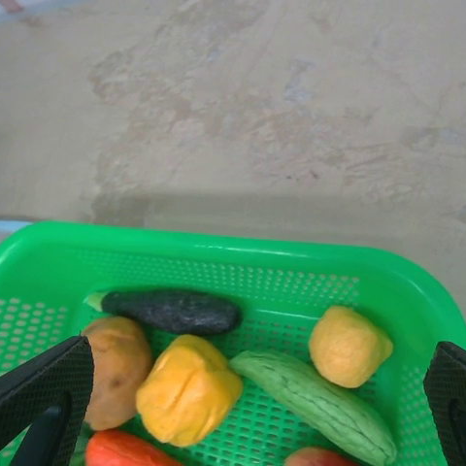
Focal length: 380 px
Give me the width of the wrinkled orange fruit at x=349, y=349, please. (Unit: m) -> 0.051m
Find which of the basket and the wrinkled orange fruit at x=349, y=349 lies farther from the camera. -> the basket
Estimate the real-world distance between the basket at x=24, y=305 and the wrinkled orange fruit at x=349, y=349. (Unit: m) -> 0.284m
